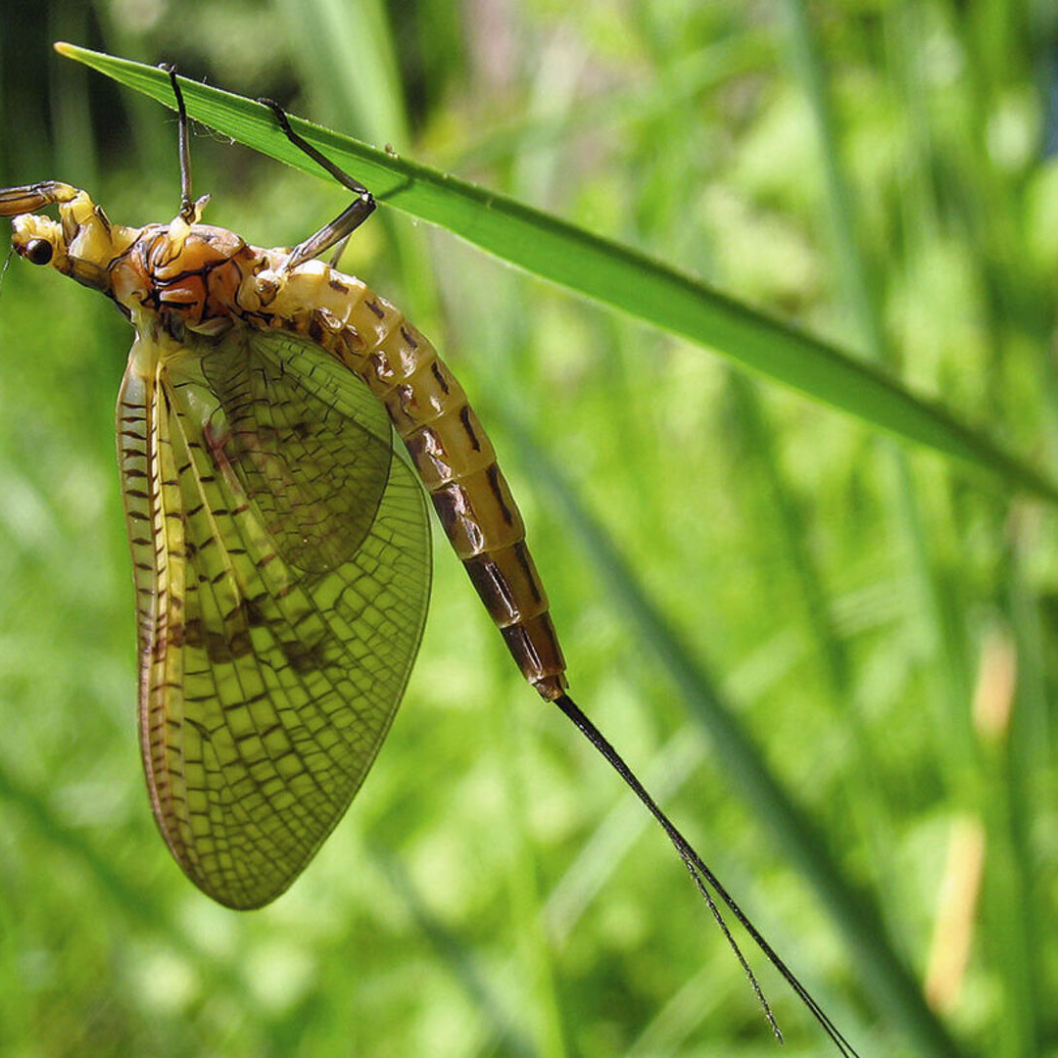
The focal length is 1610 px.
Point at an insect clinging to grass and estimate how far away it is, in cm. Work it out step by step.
Position in the image: (286, 522)
Endpoints: (173, 71), (775, 1027)
Apparent span = sqrt((775 - 173)^2 + (1027 - 71)^2) = 1130 px
True span: about 3.4 cm
Depth = focal length * true span / apparent span = 1610 * 3.4 / 1130 = 4.8 cm
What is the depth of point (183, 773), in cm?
4.7
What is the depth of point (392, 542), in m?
0.049
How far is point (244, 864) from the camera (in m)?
0.045
